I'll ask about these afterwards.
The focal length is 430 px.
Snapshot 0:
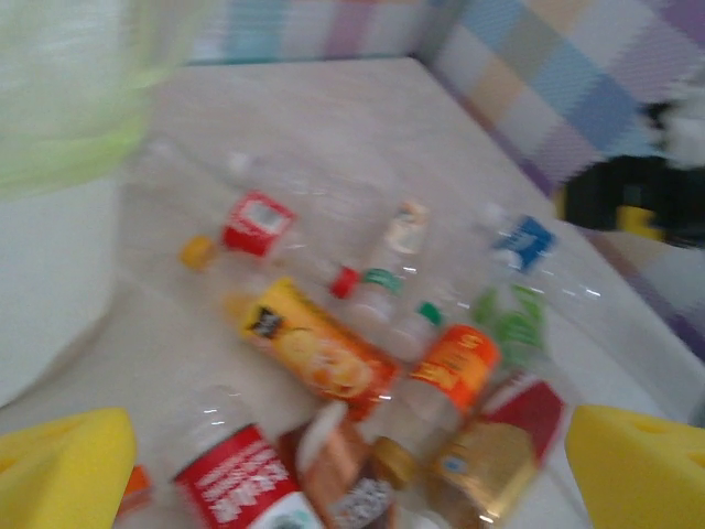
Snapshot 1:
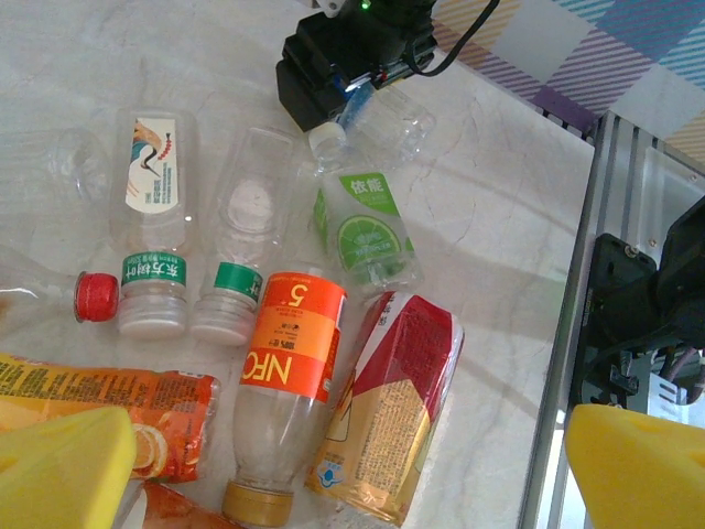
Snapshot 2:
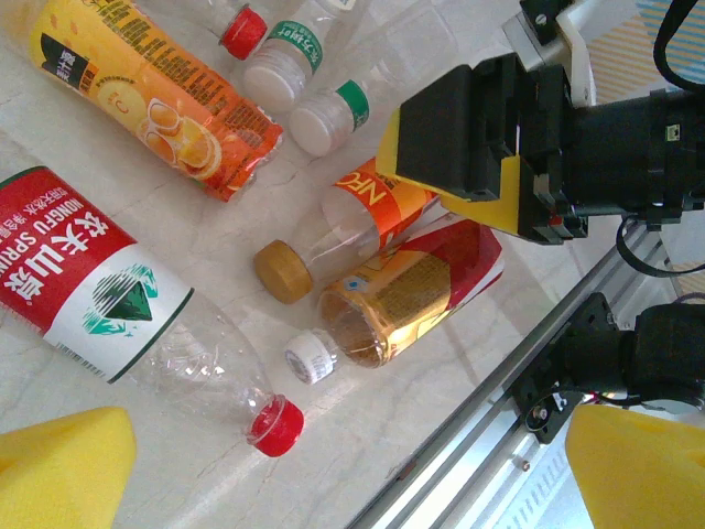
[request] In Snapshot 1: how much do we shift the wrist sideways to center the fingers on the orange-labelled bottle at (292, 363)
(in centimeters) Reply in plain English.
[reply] The left/right displacement of the orange-labelled bottle at (292, 363) relative to the tool tip is 3 centimeters to the left.
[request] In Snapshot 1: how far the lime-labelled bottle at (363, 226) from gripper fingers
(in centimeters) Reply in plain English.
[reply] The gap from the gripper tips to the lime-labelled bottle at (363, 226) is around 24 centimeters.
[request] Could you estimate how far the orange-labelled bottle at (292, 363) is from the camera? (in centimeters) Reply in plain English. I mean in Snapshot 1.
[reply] The orange-labelled bottle at (292, 363) appears at a camera distance of 26 centimeters.
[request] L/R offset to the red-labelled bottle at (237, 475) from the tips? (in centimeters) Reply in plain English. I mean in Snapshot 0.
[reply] To line the gripper up with the red-labelled bottle at (237, 475), it needs to move 7 centimeters to the left.
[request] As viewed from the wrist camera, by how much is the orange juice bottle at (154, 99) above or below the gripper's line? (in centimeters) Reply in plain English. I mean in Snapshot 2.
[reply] To bring the jaws onto the orange juice bottle at (154, 99) vertically in the wrist view, the gripper should travel 5 centimeters up.
